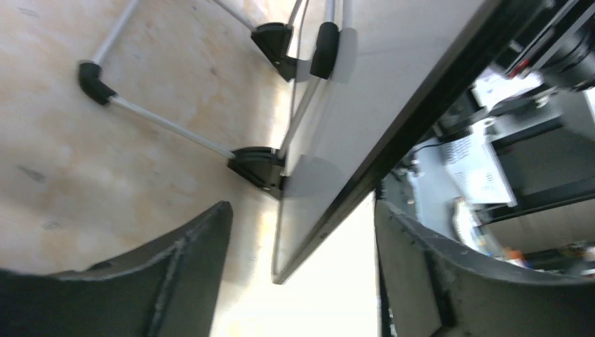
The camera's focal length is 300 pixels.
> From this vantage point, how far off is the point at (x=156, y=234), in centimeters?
16.9
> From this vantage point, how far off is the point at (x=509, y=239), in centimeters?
413.3
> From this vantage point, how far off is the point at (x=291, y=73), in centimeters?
33.2
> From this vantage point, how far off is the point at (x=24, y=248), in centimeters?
12.4
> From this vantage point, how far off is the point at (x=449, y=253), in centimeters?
8.8
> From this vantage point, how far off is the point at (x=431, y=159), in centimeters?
76.4
